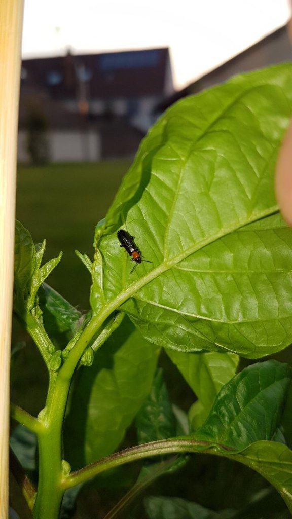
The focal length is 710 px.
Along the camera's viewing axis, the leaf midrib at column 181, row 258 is 180 millimeters out.
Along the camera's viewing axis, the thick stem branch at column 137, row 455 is 183 millimeters out.
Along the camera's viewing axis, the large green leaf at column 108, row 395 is 197 millimeters out.
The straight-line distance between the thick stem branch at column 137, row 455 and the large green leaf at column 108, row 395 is 21 millimeters.
